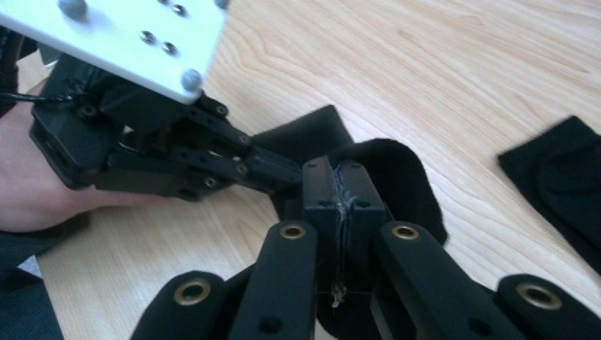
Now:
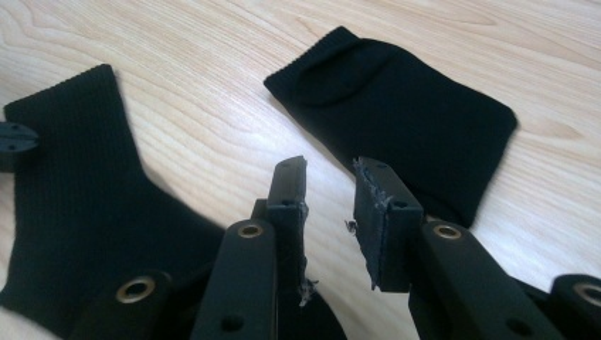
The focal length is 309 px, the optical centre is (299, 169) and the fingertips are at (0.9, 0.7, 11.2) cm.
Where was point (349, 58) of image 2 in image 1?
[592, 153]
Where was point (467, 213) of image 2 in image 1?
out of view
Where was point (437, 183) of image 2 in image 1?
out of view
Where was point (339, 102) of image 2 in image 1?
[581, 194]
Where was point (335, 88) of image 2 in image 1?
[578, 180]
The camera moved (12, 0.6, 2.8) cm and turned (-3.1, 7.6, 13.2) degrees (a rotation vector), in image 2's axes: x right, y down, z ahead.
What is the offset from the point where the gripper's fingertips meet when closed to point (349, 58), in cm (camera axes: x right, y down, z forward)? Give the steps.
Match in image 1: (592, 153)
Lens distortion: small
Corrected for the turn = (592, 153) rotated by (3.1, -7.6, -13.2) degrees = (513, 83)
Parallax in x = 513 - 349 = 164 px
Pixels from centre = 513 - 299 = 214 px
Depth = (focal length · move right - pixels from centre · move ahead) / parallax = (309 · 12 - 214 · 2.8) / 164 = (3708 - 599.2) / 164 = 3108.8 / 164 = 19.0 cm
Right of the camera = (x - centre x) · depth / focal length = (349 - 299) · 19.0 / 309 = 3.1 cm
Down from the camera = (y - centre y) · depth / focal length = (58 - 169) · 19.0 / 309 = -6.8 cm
Offset = (right, down, depth) - fingertips = (3.1, -6.8, 19.0) - (0.9, 0.7, 11.2) = (2.2, -7.5, 7.8) cm
Would the fingertips close on that exact spot? no
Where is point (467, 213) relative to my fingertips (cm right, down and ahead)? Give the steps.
Match in image 1: out of view, so can't triangulate
Depth by eye ≈ 13.9 cm
Right of the camera = (x - centre x) · depth / focal length = (467 - 299) · 13.9 / 309 = 7.6 cm
Down from the camera = (y - centre y) · depth / focal length = (213 - 169) · 13.9 / 309 = 2.0 cm
Offset = (right, down, depth) - fingertips = (7.6, 2.0, 13.9) - (0.9, 0.7, 11.2) = (6.7, 1.3, 2.7) cm
Would the fingertips close on that exact spot? no
